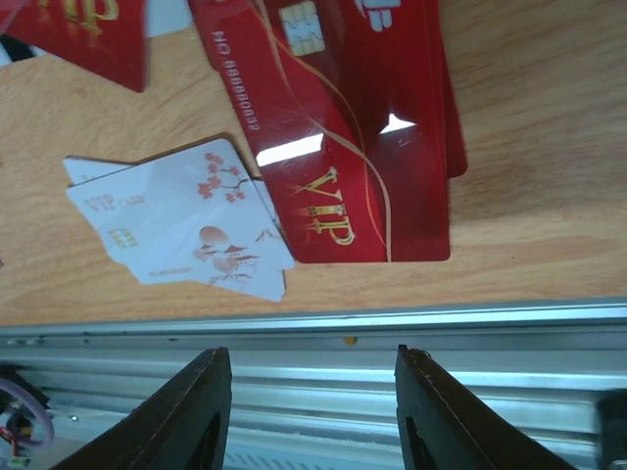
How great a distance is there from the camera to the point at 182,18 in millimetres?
99

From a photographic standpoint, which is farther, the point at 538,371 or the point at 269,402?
the point at 269,402

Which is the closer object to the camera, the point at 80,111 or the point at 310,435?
the point at 80,111

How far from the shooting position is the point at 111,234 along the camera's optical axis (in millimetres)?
166

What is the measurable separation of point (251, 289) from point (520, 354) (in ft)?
0.363

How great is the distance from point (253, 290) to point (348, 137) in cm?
8.2

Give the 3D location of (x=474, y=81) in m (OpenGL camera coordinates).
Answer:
(0.038, 0.035, -0.089)

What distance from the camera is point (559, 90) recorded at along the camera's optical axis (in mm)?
85

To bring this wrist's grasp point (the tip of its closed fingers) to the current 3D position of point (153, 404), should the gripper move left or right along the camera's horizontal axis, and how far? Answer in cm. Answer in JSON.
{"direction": "left", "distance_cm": 2.8}

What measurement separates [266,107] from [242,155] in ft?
0.066

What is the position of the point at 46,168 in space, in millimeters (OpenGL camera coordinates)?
(-105, 25, -152)

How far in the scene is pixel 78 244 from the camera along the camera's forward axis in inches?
7.06

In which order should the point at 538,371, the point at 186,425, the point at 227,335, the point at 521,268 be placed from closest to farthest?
the point at 186,425 → the point at 521,268 → the point at 538,371 → the point at 227,335

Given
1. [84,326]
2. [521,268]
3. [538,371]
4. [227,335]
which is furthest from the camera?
[84,326]

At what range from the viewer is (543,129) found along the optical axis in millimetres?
91

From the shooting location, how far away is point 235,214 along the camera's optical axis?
5.38 inches

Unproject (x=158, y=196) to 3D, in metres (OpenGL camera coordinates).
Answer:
(-0.056, 0.013, -0.142)

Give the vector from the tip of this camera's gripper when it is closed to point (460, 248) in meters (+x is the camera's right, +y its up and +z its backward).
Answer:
(0.046, 0.029, -0.023)

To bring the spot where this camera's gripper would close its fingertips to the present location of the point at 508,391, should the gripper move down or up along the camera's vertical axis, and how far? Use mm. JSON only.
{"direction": "down", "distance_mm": 31}

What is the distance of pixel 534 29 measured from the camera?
7.9 centimetres

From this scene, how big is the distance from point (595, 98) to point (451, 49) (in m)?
0.033

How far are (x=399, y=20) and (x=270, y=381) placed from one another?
180 millimetres

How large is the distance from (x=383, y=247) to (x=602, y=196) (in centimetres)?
6.0

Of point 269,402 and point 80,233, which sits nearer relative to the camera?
point 80,233

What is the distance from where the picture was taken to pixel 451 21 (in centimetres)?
8.3

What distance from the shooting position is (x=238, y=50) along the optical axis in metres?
0.099

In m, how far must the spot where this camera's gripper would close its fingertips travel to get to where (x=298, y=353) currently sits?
0.103
